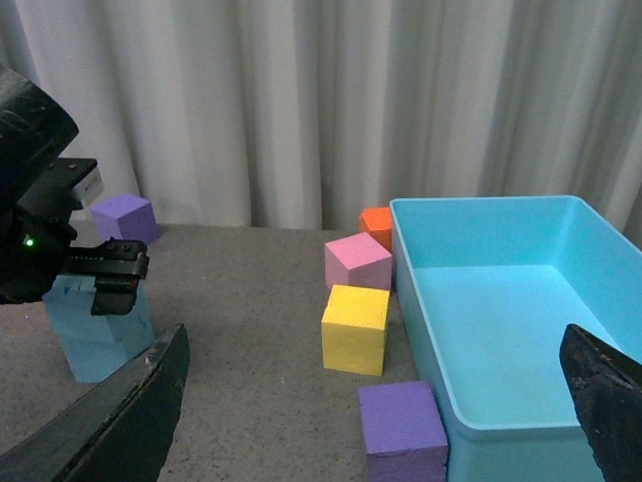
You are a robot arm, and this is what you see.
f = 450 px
the turquoise bin located at [510, 333] camera distance: 49.3 cm
the turquoise bin located at [510, 333] distance from pixel [87, 293]: 42.2 cm
point-to-point distance pixel [331, 88]–pixel [515, 108]: 26.2 cm
d(pixel [631, 152], pixel [631, 54]): 12.9 cm
